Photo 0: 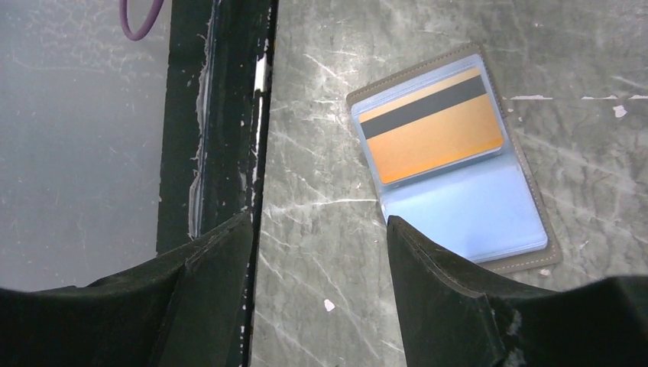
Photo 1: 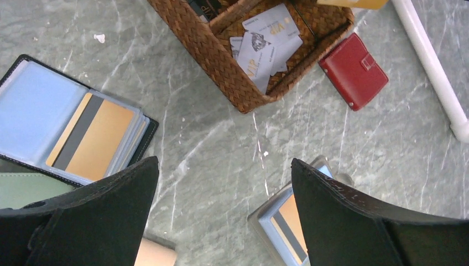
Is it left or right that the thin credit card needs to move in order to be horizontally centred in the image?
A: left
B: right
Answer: B
